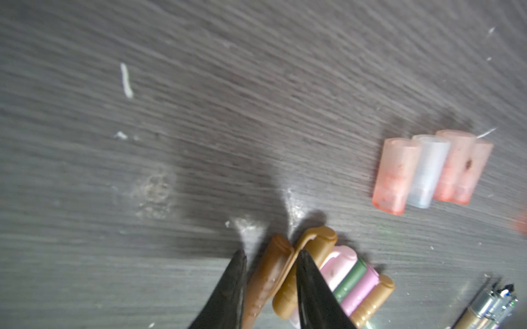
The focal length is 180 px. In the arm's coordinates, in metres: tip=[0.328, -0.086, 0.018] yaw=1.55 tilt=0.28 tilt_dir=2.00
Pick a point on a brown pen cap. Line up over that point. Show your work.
Brown pen cap: at (279, 252)
Where the gripper would land: (267, 259)
Offset right in the picture ≈ 0.006 m
Offset up in the picture ≈ 0.003 m
Picture right, in the arm's axes = (cos(yaw), sin(yaw)) = (cos(1.55), sin(1.55)) = (0.021, 1.000)
Picture up, in the arm's axes = (-sin(yaw), cos(yaw)) = (-1.000, 0.021)
Move = offset right × picture right + offset up × picture up = 0.006 × (0.021, 1.000) + 0.003 × (-1.000, 0.021) = (-0.003, 0.006) m
Target = tip + move = (0.328, -0.086) + (-0.003, 0.006) = (0.325, -0.080) m
Distance to move = √((-0.003)² + 0.006²) = 0.007 m
Lined up before moving (within 0.02 m)? 0.007 < 0.02, so yes
